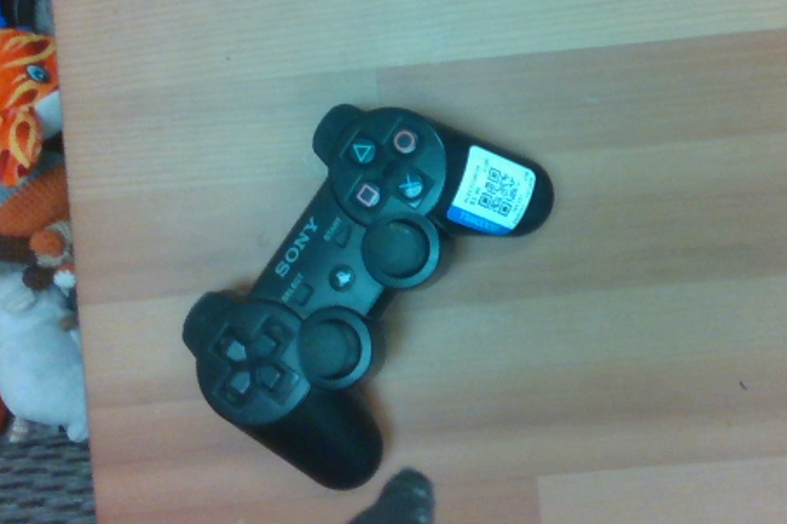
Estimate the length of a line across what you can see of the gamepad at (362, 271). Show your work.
Actual size ≈ 13.2 cm
Opposite edges: (252, 436), (458, 131)
Apparent size = sqrt((458 - 252)^2 + (436 - 131)^2) = 368 px
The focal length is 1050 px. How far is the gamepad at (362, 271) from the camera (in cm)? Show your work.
Depth = focal length * actual size / apparent size = 1050 * 13.2 / 368 = 37.7 cm
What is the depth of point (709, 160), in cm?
42.3
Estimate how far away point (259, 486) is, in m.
0.423
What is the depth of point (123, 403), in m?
0.428
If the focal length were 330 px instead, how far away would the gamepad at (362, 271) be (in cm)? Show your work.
Depth = focal length * actual size / apparent size = 330 * 13.2 / 368 = 11.8 cm
